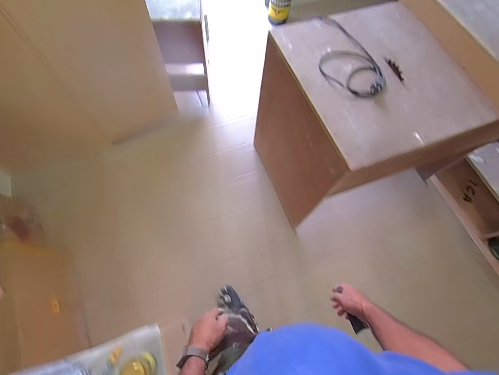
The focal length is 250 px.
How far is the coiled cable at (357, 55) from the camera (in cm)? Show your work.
Edge pixels: (317, 18), (385, 86)
Real size ≈ 33.0 cm
Size in the image = √((385 - 317)² + (86 - 18)²) = 96 px
Distance = focal length · real size / size in the image = 250 · 33.0 / 96 = 85.9 cm
